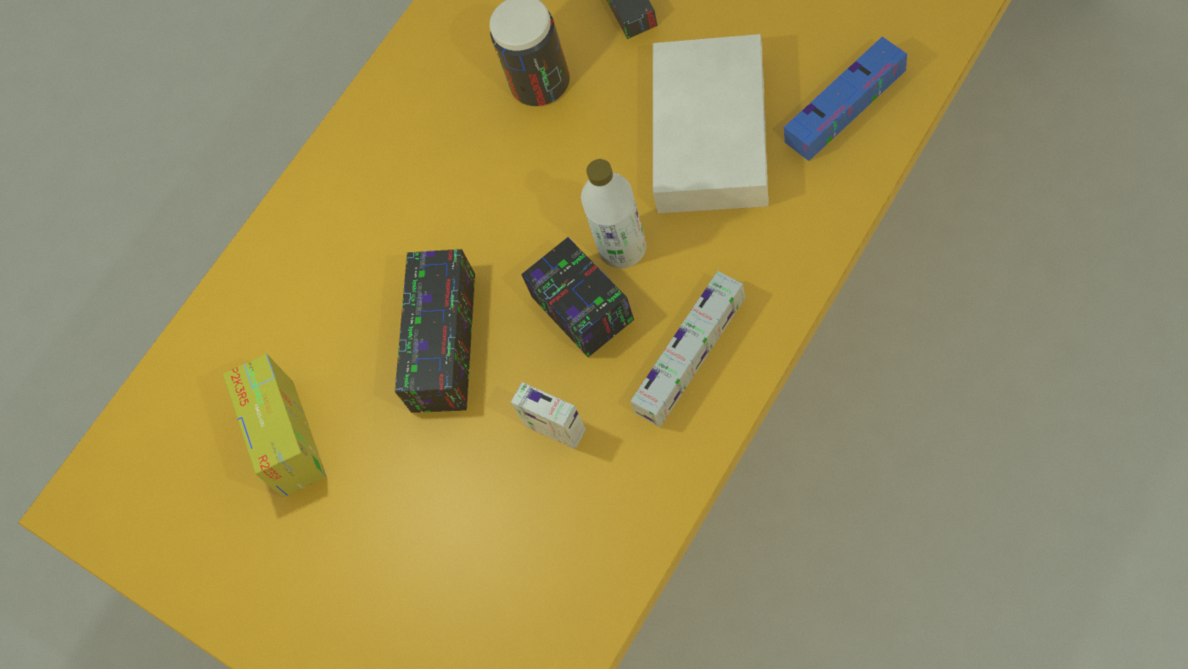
**Question:** At what distance from the camera does the box located at <548, 415> appear in cm?
**Answer:** 159 centimeters

**Question:** Please verify whether the lens is less than 110 centimeters from the bottle located at <613, 216>. (Y/N)
**Answer:** N

**Question:** How distant is the box located at <548, 415> from the bottle located at <613, 216> in cm?
**Answer:** 25 centimeters

**Question:** Camera-to-point <186, 281> range in cm?
**Answer:** 259 centimeters

**Question:** Between point <460, 279> and point <756, 197>, how far is it in cm?
**Answer:** 39 centimeters

**Question:** Roughly how far is point <658, 177> from point <77, 432> in the actual scene in cm?
**Answer:** 135 centimeters

